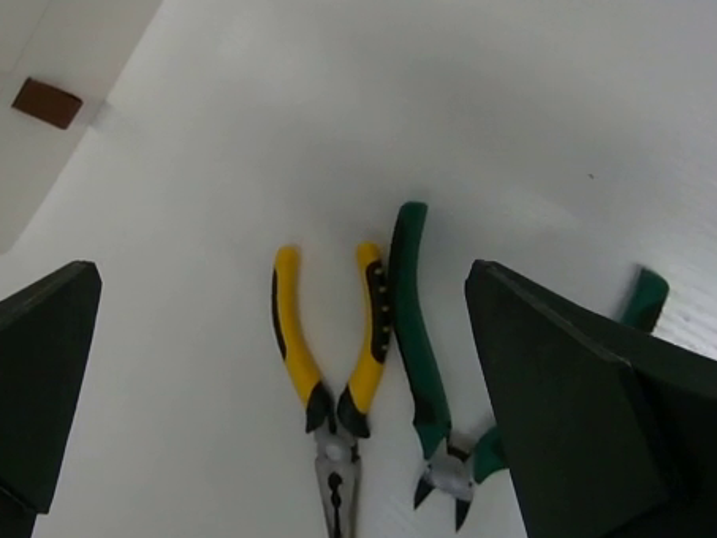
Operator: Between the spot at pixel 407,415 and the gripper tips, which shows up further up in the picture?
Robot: the gripper tips
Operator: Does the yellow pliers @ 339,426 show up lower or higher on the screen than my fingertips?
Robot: lower
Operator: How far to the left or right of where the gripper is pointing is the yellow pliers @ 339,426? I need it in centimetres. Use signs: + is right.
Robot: +2.6
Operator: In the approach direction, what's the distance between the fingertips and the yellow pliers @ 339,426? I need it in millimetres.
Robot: 33
